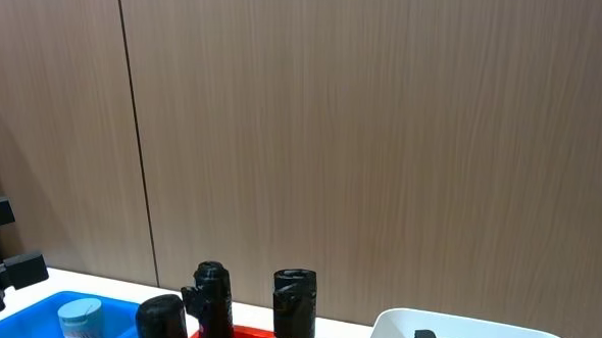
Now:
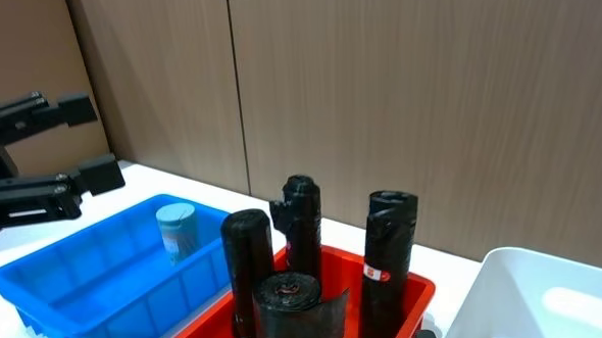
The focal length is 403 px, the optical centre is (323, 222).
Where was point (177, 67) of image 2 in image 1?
[81, 167]
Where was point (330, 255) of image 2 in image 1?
[241, 334]
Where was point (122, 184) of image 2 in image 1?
[45, 278]
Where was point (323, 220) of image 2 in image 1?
[233, 303]
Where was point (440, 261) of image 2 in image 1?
[343, 330]
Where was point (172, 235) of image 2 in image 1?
[77, 332]
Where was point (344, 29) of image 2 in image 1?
[243, 134]
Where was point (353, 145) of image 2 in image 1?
[258, 232]
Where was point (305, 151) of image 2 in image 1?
[213, 240]
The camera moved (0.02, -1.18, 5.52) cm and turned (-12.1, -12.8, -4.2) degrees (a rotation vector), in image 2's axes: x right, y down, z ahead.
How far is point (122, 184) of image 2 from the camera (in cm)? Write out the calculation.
Match in image 1: (45, 278)
Lens distortion: small
With the camera's turn undone = (45, 278) rotated by (12.1, 12.8, 4.2) degrees = (162, 176)
Shift in x = 162 - 122 = 40 px
Pixels from centre = 162 - 323 = -161 px
Depth = (focal length * move right - pixels from centre * move ahead) / shift = (403 * 0.02 - (-161) * 5.52) / 40 = (8.06 - (-888.72)) / 40 = 896.78 / 40 = 22.4 cm
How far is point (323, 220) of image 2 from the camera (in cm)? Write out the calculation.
Match in image 1: (233, 303)
Lens distortion: small
With the camera's turn undone = (233, 303) rotated by (12.1, 12.8, 4.2) degrees = (323, 212)
Shift in y = 212 - 220 = -8 px, too small to triangulate
Depth ~ 67.3 cm
